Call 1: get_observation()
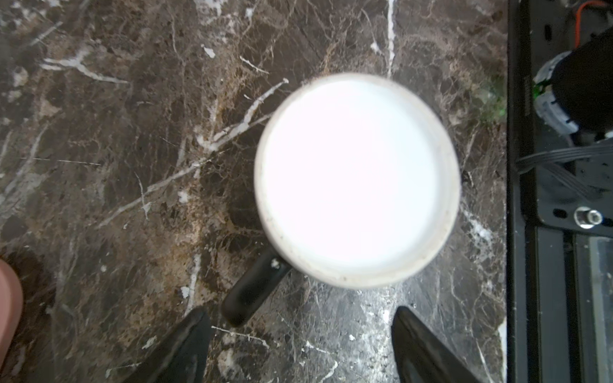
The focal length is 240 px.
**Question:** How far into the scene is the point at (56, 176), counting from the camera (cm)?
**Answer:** Roughly 16.8 cm

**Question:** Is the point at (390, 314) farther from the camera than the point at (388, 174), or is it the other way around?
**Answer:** The point at (390, 314)

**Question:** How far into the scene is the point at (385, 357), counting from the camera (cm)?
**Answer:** Roughly 16.5 cm

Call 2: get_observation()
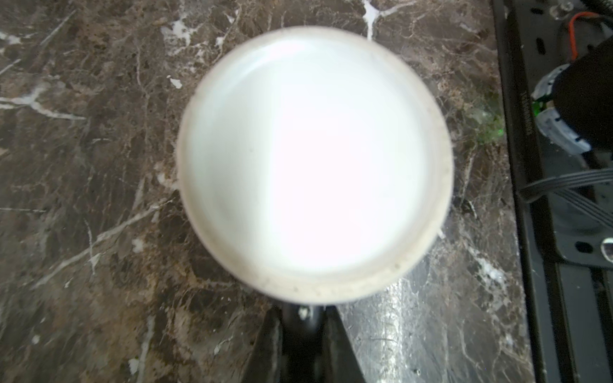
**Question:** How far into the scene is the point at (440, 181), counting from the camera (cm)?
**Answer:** Roughly 6.4 cm

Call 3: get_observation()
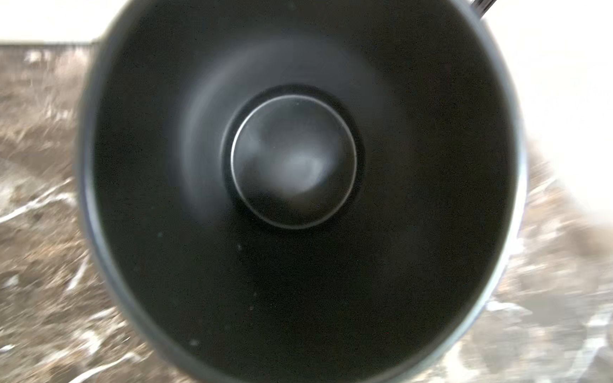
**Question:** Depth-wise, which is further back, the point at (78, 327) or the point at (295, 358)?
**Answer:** The point at (78, 327)

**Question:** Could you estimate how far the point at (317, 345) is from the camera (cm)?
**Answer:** Roughly 6.7 cm

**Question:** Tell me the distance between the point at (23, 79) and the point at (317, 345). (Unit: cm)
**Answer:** Roughly 42.5 cm

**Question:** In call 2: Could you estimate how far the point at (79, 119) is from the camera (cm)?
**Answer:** Roughly 16.6 cm

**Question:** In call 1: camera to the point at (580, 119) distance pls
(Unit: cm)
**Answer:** Roughly 17.3 cm

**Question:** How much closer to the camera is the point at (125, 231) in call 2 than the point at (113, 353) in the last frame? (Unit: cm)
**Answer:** 6.1 cm

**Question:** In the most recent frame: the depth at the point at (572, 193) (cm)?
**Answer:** Roughly 47.1 cm

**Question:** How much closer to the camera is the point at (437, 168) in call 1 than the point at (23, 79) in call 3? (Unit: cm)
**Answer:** 17.1 cm

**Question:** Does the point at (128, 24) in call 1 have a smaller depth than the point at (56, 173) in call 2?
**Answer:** No

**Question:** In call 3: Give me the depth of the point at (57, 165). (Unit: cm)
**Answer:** Roughly 24.7 cm

